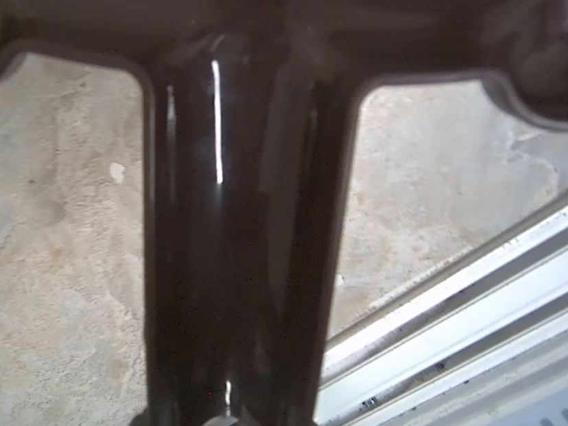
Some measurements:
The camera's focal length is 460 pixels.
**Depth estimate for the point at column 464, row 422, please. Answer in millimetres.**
267 mm

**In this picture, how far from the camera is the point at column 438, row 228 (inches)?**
8.4 in

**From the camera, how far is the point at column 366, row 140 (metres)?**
0.190 m

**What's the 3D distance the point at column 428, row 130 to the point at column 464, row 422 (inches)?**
6.2 in

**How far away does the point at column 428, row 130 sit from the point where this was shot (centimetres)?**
19.0 cm

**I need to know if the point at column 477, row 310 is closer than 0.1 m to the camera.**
no

